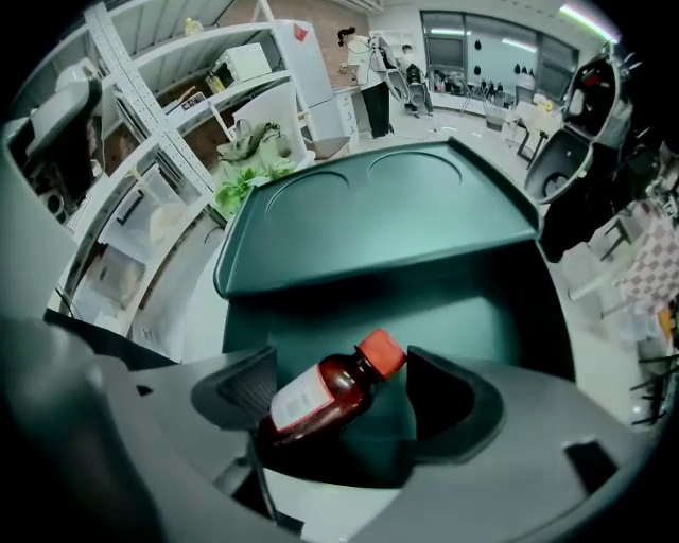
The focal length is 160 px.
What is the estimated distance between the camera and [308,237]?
0.11 meters

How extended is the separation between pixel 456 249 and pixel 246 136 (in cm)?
100.7

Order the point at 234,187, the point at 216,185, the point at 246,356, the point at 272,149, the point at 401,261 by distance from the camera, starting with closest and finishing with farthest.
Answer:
the point at 246,356, the point at 401,261, the point at 234,187, the point at 272,149, the point at 216,185

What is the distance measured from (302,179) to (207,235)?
64.82 inches

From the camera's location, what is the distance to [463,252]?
78 millimetres

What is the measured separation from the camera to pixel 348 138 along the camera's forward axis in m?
1.04

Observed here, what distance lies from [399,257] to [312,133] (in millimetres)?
1535

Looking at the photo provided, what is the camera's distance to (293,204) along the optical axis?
138 millimetres

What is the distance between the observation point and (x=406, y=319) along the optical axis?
0.420ft

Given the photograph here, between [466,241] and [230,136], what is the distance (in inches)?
44.65

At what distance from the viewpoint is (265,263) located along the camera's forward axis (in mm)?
110

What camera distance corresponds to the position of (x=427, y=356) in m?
0.07

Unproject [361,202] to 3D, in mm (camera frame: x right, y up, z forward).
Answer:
(17, 51, 117)

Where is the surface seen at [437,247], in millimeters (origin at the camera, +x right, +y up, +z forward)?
(56, 12, 83)

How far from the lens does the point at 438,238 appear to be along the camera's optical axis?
85 mm

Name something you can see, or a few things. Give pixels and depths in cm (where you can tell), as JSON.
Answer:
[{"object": "small brown bottle", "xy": [317, 399]}, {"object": "dark green box", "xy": [381, 217], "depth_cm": 10.4}]

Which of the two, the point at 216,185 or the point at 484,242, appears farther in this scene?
the point at 216,185

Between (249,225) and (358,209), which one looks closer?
(358,209)
